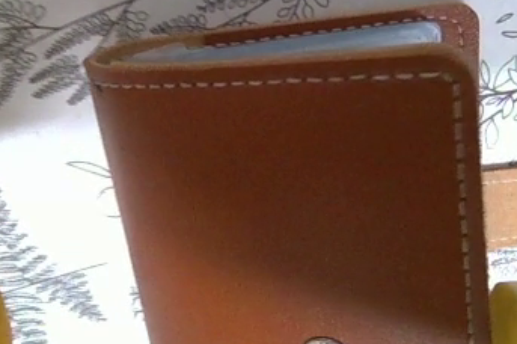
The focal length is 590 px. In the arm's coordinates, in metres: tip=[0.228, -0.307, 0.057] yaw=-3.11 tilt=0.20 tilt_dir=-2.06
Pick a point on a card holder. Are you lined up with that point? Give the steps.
Card holder: at (290, 187)
Where the gripper would land: (245, 311)
Error right in the image: about 0.007 m
Error up in the image: about 0.023 m
Image right, in the arm's axes = (cos(yaw), sin(yaw)) = (cos(-3.11), sin(-3.11)) = (-1.000, -0.032)
Image up, in the arm's axes = (-sin(yaw), cos(yaw)) = (0.032, -1.000)
Move = error right * image right + error up * image up = 0.007 * (-1.000, -0.032) + 0.023 * (0.032, -1.000) = (-0.006, -0.023) m
Target = tip + move = (0.228, -0.307) + (-0.006, -0.023) = (0.222, -0.330) m
Distance to move = sqrt((-0.006)^2 + (-0.023)^2) = 0.024 m
Lined up (within 0.02 m)? 0.024 >= 0.02, so no
